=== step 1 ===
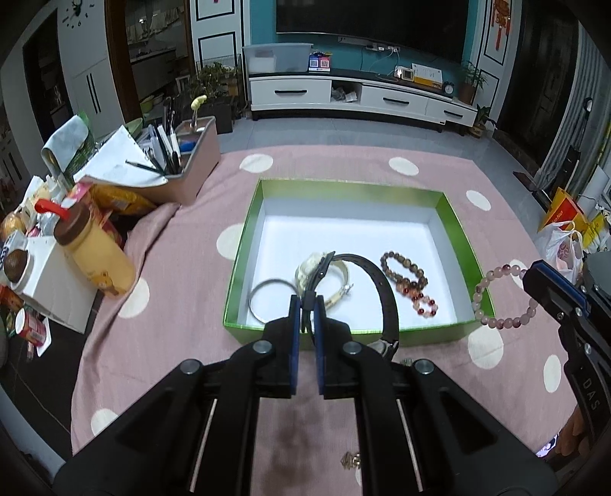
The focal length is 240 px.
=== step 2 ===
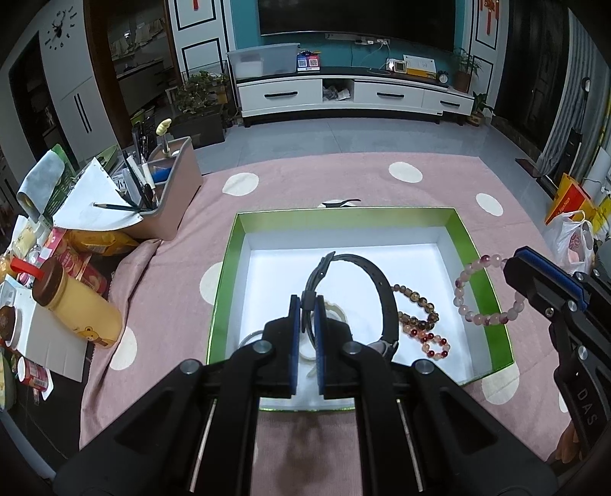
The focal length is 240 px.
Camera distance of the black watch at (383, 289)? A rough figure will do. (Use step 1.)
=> ~132 mm
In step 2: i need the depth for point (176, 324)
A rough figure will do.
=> ~250 mm
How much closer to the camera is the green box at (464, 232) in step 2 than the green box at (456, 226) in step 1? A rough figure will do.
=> 35 mm
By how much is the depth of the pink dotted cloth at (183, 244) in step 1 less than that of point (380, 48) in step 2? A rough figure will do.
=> 1041 mm
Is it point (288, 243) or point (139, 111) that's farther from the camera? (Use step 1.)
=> Point (139, 111)
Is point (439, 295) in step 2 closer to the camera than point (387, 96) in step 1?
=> Yes
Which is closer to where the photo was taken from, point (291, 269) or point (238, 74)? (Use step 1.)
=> Point (291, 269)
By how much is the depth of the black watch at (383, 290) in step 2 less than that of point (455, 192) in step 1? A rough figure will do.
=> 296 mm
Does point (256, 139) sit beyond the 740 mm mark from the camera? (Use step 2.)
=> Yes
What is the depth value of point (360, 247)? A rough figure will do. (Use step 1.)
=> ~324 mm
